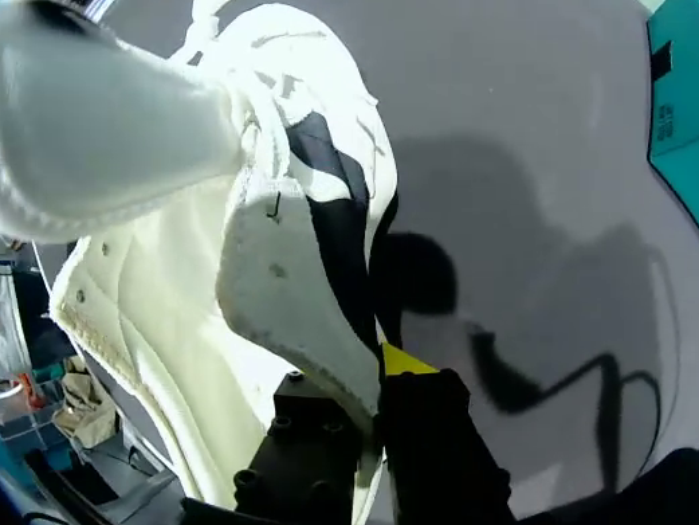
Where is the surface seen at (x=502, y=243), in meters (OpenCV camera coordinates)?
(0.108, -0.012, 0.181)

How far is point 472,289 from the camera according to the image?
18.6cm

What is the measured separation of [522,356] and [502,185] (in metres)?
0.130

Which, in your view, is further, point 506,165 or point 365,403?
point 506,165

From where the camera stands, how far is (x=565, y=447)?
171mm

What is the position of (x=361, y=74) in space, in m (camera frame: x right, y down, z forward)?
(0.007, -0.151, 0.194)

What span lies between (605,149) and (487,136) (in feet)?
0.388

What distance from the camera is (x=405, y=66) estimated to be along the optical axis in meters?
0.187

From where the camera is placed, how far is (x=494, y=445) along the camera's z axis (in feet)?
0.611

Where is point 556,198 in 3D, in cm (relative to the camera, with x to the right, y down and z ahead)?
(15.5, -4.6, 16.9)

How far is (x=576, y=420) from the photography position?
0.169 metres

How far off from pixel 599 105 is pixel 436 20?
0.557ft

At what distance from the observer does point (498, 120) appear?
0.175 meters

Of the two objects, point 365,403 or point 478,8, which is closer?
point 365,403

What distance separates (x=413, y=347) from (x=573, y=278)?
5.35 inches

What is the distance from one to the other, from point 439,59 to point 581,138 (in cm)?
13.8

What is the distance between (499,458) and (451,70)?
13.33 inches

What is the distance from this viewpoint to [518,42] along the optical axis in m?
0.163

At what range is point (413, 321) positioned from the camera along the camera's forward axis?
0.196 meters

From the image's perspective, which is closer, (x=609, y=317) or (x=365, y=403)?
(x=365, y=403)

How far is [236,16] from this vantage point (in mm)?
218
